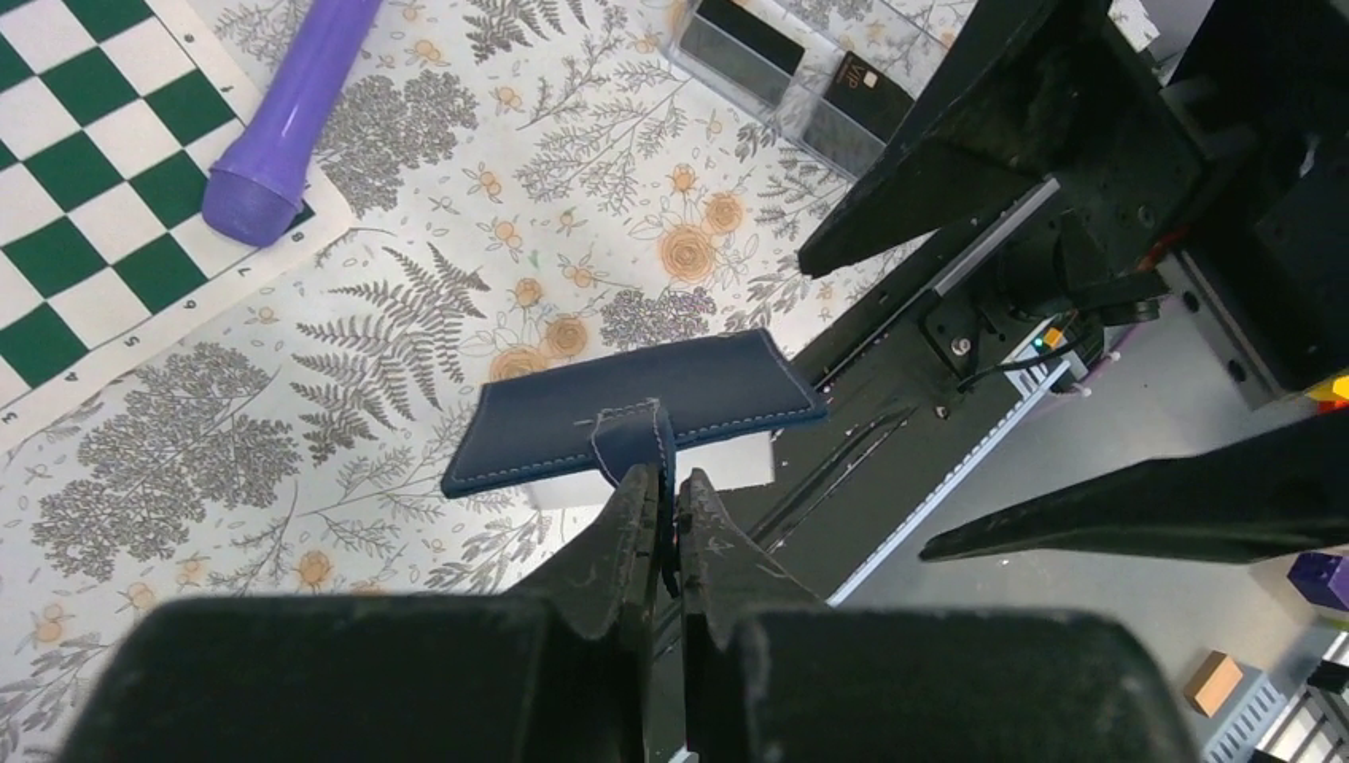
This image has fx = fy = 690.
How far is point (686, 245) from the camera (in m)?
0.49
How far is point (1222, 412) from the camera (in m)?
0.61
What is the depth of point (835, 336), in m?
0.52
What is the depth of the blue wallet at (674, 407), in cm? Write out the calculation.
Real size ≈ 10.1 cm
Edges: (459, 451), (804, 382)
Size in pixels = √((804 - 459)² + (451 - 382)²) = 352 px
Depth = focal length × real size / size in pixels = 690 × 10.1 / 352 = 19.8 cm
